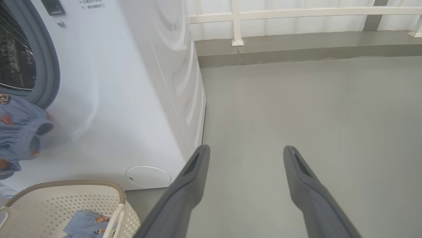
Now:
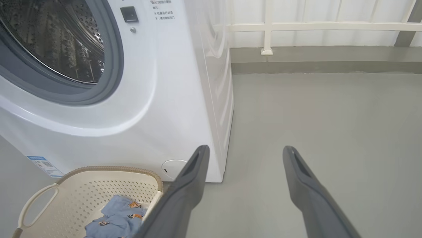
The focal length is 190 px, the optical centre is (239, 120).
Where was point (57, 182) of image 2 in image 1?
[6, 204]
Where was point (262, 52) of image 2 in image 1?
[233, 43]
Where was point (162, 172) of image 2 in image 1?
[127, 181]
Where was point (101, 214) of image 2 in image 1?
[64, 233]
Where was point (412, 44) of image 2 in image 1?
[379, 28]
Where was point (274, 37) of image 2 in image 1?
[244, 27]
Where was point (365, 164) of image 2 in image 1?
[339, 150]
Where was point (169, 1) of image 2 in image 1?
out of view
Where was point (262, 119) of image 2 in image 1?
[236, 113]
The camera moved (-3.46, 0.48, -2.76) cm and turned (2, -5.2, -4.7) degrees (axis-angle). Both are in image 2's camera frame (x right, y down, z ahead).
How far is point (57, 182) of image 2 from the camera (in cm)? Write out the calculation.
Match in image 1: (6, 204)
Lens distortion: too large to triangulate
Estimated depth ~ 41.8 cm
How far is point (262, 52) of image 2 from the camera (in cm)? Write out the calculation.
Match in image 1: (233, 43)
Lens distortion: small
With the camera's turn undone = (233, 43) rotated by (-2, 5.2, 4.7) degrees = (256, 51)
Shift in x = 256 - 262 = -6 px, too small to triangulate
Estimated depth ~ 102.6 cm
